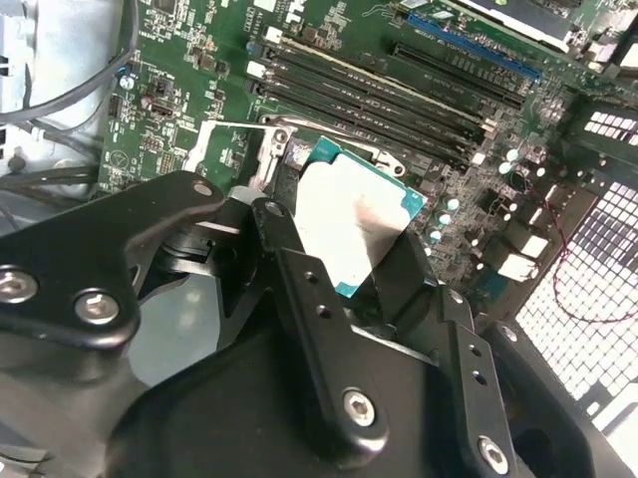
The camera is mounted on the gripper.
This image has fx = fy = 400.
Looking through the camera, the point at (127, 451) is about 2.0 inches away.
The photo places the point at (550, 257) at a depth of 10.6 inches.
In the real scene, the point at (127, 451) and the point at (550, 257) are separated by 11.2 inches, point to point.
The estimated depth of the point at (564, 256) from the camera is 10.2 inches.
Of the pair the point at (61, 384) and the point at (71, 148), the one farther out is the point at (71, 148).
In this image, the depth of the point at (561, 220) is roughly 10.6 inches.
